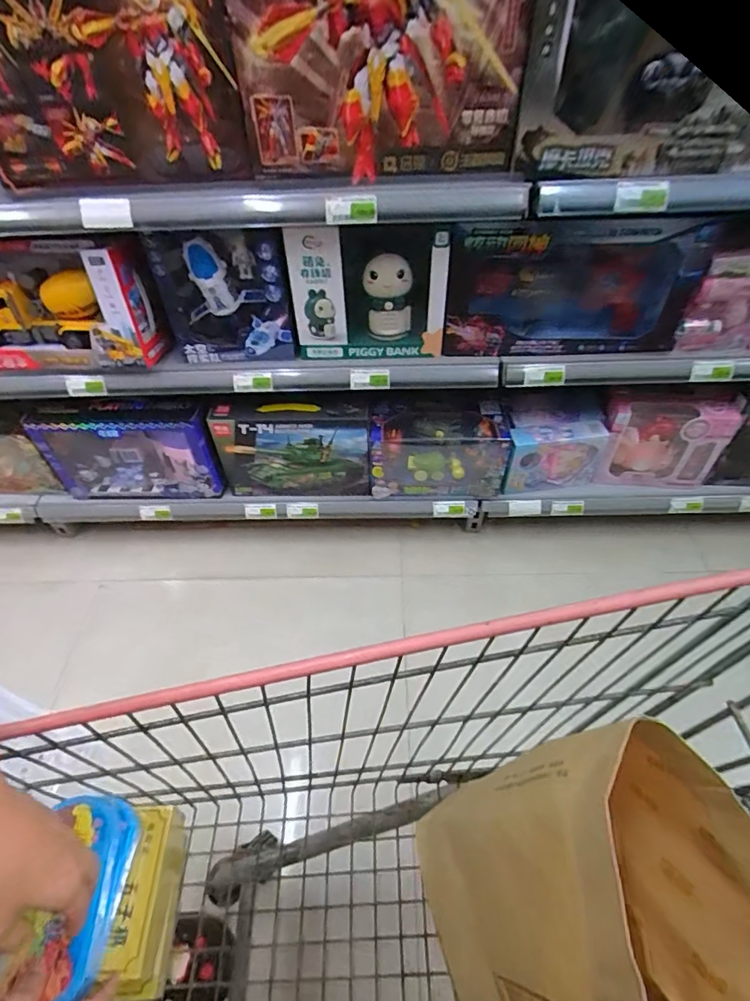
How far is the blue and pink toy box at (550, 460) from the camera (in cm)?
123.0
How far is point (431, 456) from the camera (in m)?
1.157
